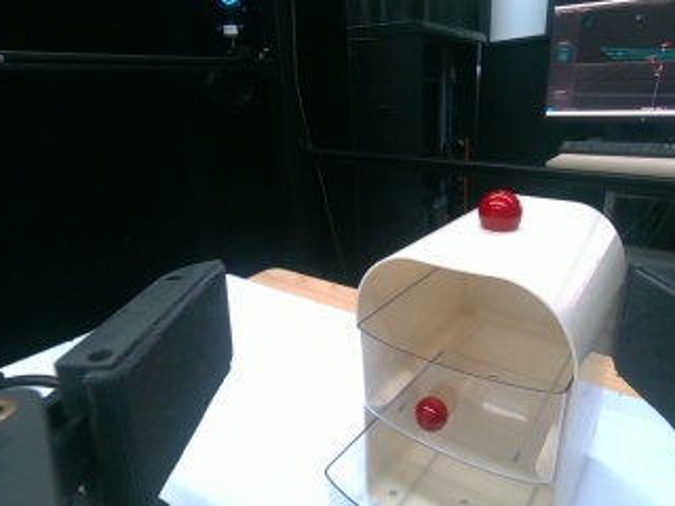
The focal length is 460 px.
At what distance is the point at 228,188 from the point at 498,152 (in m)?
1.214

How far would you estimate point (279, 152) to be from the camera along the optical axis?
1625 mm

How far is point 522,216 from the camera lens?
11.51 inches

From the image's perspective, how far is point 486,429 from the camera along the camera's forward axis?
234mm

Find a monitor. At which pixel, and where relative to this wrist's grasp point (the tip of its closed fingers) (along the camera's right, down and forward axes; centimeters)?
(665,51), offset (95.3, -60.4, 116.5)

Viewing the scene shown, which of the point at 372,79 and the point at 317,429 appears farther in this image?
the point at 372,79

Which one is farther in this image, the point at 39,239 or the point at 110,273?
the point at 110,273

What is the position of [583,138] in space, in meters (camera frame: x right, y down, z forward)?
(0.939, -0.440, 1.679)

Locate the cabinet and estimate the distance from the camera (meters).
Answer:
[515, 306], 0.384 meters

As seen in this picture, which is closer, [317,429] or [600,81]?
[317,429]

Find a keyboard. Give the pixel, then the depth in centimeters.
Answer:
(644, 148), 127.9 centimeters

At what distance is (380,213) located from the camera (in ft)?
5.812

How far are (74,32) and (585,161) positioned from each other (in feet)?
4.451

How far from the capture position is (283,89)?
152.7 centimetres

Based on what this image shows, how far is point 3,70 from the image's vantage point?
3.368 ft

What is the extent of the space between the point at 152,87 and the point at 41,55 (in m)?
0.279

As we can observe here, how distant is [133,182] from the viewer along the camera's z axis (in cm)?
131.3

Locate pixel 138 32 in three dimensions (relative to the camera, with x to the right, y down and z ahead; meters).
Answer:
(-0.527, -0.586, 1.254)

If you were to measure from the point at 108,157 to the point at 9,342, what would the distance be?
514 mm

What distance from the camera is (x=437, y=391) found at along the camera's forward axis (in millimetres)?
234
